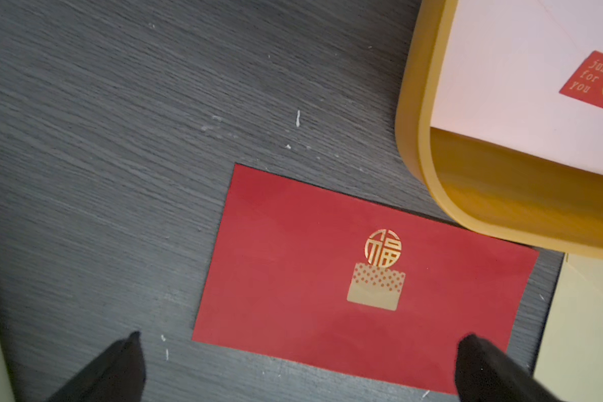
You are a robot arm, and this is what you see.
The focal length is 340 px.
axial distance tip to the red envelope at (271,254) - 11.2 centimeters
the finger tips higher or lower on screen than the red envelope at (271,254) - lower
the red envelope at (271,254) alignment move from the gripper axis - 1.3 centimeters left, 5.8 centimeters down
